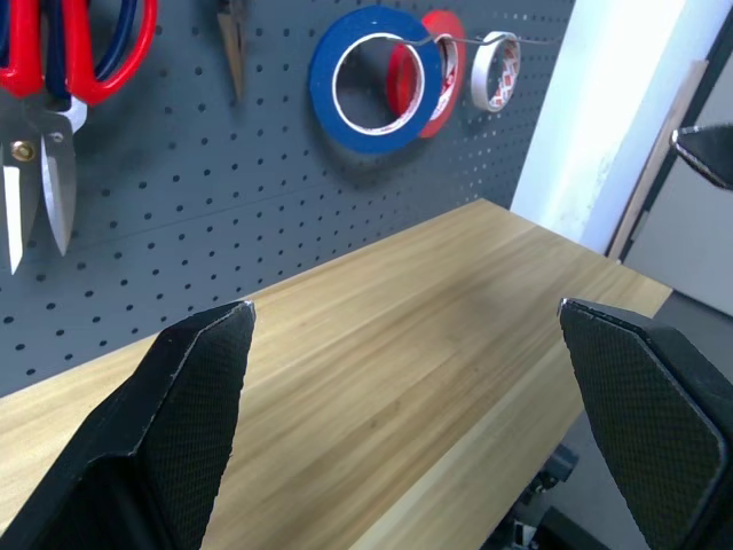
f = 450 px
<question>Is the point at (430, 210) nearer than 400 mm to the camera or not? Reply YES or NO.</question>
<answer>NO.</answer>
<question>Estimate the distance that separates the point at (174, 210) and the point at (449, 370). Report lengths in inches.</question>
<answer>10.2 in.</answer>
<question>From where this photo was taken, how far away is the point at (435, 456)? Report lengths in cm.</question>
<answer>32.1 cm.</answer>
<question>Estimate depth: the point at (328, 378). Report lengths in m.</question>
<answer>0.366 m.</answer>
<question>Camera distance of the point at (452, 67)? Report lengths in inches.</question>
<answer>17.5 in.</answer>
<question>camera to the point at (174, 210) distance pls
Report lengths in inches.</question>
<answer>13.3 in.</answer>
